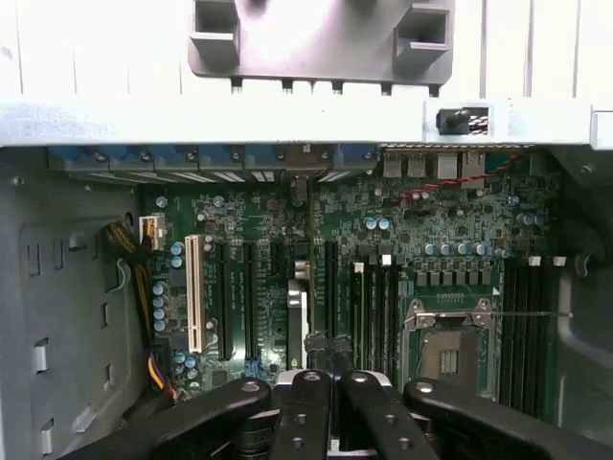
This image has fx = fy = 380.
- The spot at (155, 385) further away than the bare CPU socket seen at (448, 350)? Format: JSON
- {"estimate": false}
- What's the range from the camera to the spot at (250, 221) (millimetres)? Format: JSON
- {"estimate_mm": 283}
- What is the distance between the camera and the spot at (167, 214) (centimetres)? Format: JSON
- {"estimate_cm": 28}
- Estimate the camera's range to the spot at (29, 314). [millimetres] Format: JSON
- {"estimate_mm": 157}
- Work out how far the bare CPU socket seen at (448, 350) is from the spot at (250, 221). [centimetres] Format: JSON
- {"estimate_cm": 19}
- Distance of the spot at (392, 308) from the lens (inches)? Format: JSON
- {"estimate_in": 12}
